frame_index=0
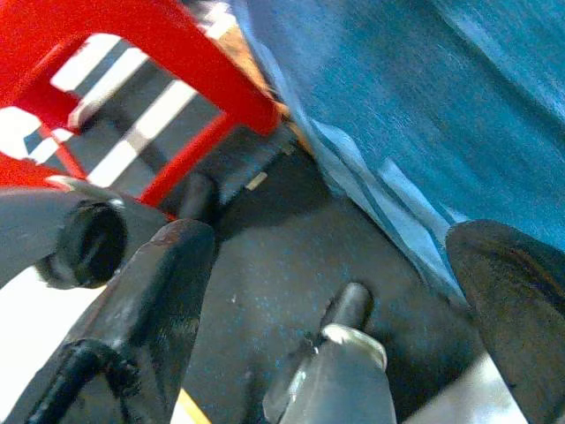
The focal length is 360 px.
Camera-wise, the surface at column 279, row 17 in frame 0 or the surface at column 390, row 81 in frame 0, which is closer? surface at column 390, row 81 in frame 0
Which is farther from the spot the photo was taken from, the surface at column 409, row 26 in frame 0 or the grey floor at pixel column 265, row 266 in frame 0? grey floor at pixel column 265, row 266 in frame 0
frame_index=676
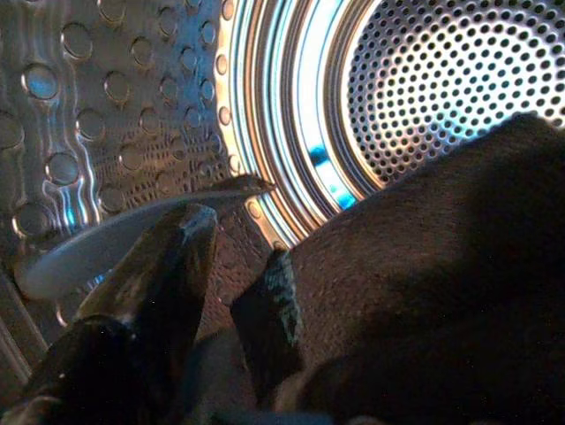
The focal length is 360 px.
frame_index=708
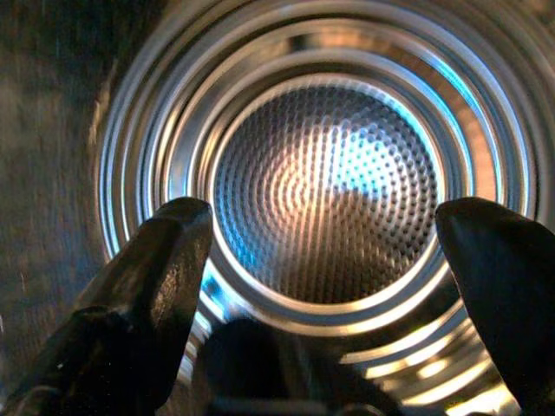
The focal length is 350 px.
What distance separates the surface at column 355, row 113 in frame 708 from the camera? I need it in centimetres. 44.8
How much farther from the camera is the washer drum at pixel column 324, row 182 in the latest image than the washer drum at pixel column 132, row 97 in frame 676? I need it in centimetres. 14.5
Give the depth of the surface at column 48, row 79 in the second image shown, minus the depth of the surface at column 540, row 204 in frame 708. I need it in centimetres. -12.7
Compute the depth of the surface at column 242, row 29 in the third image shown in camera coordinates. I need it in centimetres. 43.2
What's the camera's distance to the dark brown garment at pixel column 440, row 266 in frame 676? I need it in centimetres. 7.9
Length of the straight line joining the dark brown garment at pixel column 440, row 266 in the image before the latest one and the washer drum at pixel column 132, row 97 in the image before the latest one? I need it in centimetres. 31.6
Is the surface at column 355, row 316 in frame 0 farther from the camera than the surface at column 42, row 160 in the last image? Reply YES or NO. YES
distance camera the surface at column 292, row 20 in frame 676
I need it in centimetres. 43.8
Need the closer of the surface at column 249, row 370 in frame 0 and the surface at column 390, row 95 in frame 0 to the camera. surface at column 390, row 95 in frame 0
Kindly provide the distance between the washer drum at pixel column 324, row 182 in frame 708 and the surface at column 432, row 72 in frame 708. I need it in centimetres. 18.1
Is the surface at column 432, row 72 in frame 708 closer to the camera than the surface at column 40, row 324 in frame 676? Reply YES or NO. NO
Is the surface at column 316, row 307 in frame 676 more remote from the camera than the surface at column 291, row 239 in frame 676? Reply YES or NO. NO
